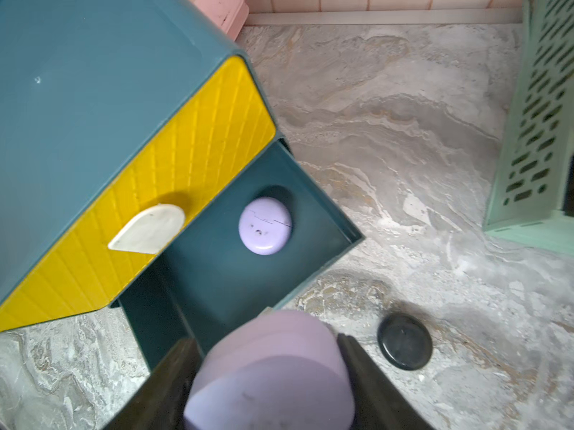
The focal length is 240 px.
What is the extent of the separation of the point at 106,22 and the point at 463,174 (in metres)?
0.34

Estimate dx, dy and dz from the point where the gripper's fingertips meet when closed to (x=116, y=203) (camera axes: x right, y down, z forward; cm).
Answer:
(-7.8, -5.5, 1.8)

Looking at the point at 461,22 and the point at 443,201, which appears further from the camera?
the point at 461,22

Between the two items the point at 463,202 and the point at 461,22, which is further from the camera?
the point at 461,22

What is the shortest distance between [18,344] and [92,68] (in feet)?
1.79

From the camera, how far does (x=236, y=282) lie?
0.745ft

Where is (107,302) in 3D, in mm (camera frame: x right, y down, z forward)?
(-139, 63, 175)

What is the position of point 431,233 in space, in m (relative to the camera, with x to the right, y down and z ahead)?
(0.156, 0.019, 0.277)

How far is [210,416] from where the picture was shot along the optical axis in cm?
6.0

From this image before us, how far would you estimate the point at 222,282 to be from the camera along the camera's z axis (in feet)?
0.76

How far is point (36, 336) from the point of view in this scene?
38.7 cm

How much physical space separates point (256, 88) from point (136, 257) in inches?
5.13

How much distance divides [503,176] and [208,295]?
313 millimetres

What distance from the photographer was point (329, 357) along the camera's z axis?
68 mm

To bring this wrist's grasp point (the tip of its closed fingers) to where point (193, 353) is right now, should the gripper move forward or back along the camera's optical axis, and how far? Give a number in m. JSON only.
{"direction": "back", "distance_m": 0.021}

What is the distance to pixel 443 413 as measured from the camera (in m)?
0.25

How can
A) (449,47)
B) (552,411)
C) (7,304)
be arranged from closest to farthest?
(7,304)
(552,411)
(449,47)

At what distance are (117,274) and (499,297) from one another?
13.43 inches

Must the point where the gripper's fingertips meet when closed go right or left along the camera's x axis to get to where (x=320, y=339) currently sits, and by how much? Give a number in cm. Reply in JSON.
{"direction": "right", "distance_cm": 1.7}

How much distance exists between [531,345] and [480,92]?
0.24 m

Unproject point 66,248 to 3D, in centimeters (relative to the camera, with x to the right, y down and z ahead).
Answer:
(-11.2, 1.6, 11.3)

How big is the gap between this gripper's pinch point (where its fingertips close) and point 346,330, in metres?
0.21

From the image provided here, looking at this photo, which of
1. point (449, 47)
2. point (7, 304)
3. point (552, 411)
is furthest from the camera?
point (449, 47)

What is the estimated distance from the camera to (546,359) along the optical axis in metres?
0.24

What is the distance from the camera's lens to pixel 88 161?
114 mm

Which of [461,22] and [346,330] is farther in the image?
[461,22]

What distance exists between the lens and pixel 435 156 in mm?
289
